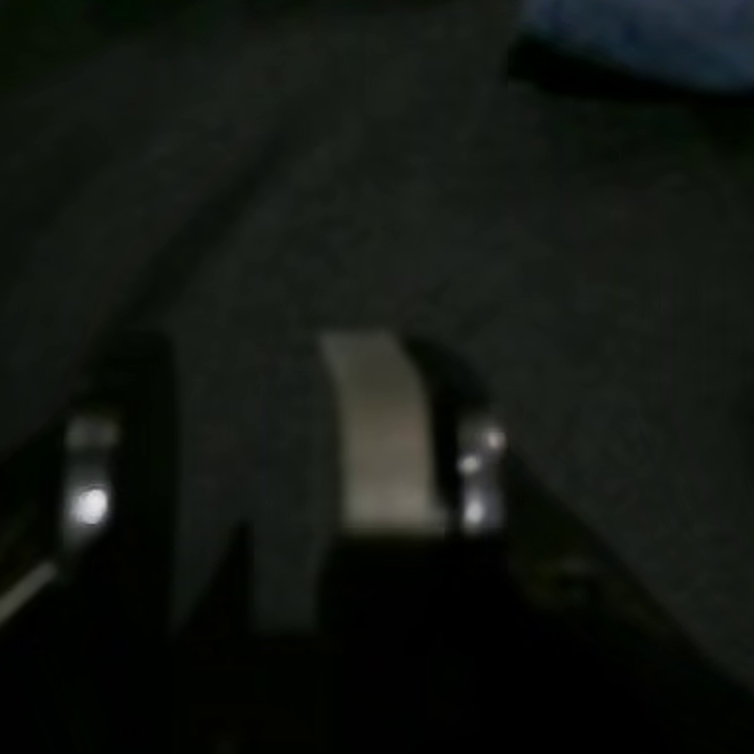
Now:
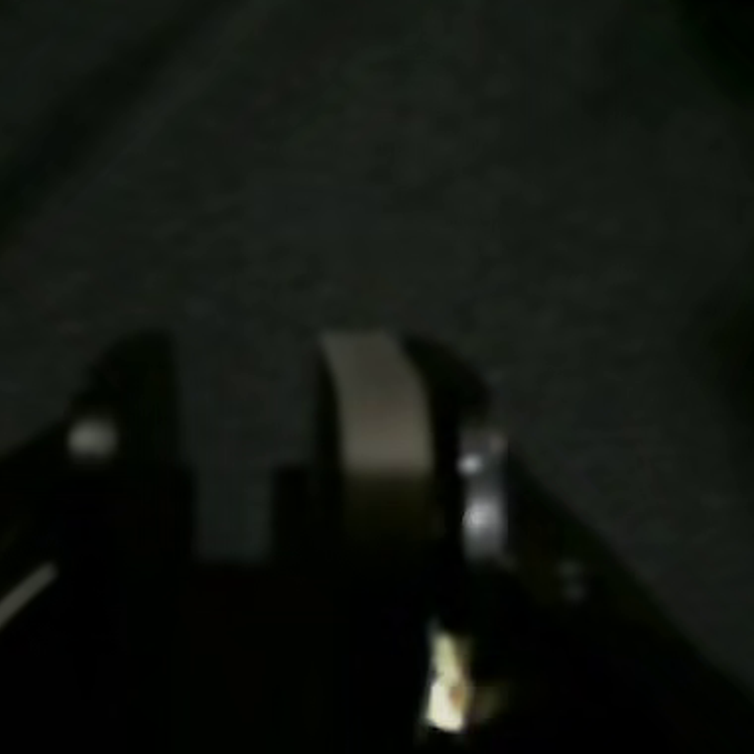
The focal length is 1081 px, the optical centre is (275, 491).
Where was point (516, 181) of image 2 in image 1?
[566, 291]
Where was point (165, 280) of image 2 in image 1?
[264, 402]
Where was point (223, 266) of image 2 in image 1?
[313, 386]
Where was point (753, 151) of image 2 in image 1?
out of view
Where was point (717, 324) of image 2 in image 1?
out of view
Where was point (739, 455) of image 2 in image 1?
out of view
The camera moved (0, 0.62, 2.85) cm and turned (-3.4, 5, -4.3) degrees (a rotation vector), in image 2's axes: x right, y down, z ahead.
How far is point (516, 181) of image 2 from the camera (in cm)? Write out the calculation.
Match in image 1: (566, 291)
Lens distortion: small
Without the rotation = (566, 291) rotated by (3.4, -5, 4.3) degrees = (486, 247)
Shift in y = 247 - 181 = 66 px
Pixels from centre = 247 - 491 = -244 px
Depth = (focal length * move down - pixels from centre * move ahead) / shift = (1081 * 0.62 - (-244) * 2.85) / 66 = (670.22 - (-695.4)) / 66 = 1365.62 / 66 = 20.7 cm
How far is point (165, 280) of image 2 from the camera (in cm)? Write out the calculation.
Match in image 1: (264, 402)
Lens distortion: small
Without the rotation = (264, 402) rotated by (3.4, -5, 4.3) degrees = (178, 332)
Shift in y = 332 - 280 = 52 px
Pixels from centre = 332 - 491 = -159 px
Depth = (focal length * move down - pixels from centre * move ahead) / shift = (1081 * 0.62 - (-159) * 2.85) / 52 = (670.22 - (-453.15)) / 52 = 1123.37 / 52 = 21.6 cm
